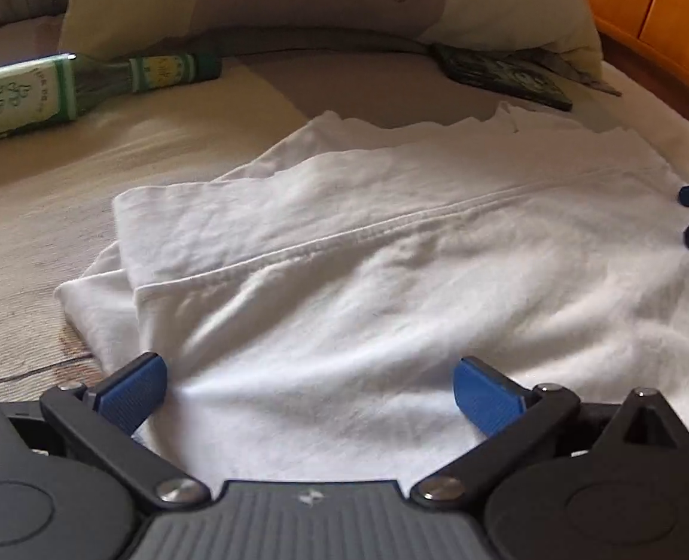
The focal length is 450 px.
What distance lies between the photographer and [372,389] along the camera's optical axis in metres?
0.154

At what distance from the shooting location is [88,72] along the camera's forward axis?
0.241m

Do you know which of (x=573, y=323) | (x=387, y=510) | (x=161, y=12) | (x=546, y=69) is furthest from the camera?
(x=546, y=69)

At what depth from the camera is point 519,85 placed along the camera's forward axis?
406 mm

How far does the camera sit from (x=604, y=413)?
0.090 m

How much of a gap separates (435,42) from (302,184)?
306 millimetres

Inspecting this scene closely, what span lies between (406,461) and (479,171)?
188 millimetres

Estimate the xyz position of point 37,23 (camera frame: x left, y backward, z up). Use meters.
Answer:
(0.367, -0.375, 0.308)

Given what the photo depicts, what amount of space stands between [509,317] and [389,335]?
0.057m

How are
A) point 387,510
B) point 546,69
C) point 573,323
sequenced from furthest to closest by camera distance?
1. point 546,69
2. point 573,323
3. point 387,510

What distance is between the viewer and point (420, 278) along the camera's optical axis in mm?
192

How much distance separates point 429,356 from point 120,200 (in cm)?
16.0

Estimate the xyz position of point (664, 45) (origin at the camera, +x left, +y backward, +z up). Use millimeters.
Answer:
(-617, -588, 423)

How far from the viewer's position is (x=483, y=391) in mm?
125

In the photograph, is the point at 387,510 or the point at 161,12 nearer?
the point at 387,510

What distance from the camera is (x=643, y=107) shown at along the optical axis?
1.695 feet

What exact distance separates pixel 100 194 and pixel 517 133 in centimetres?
29.9

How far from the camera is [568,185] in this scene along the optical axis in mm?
278

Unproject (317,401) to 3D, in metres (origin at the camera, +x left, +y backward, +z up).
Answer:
(0.009, -0.148, -0.042)

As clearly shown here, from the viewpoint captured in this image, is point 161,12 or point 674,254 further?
point 161,12

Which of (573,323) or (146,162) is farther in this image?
(146,162)

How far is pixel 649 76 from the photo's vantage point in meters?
0.639

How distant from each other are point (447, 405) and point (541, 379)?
45mm
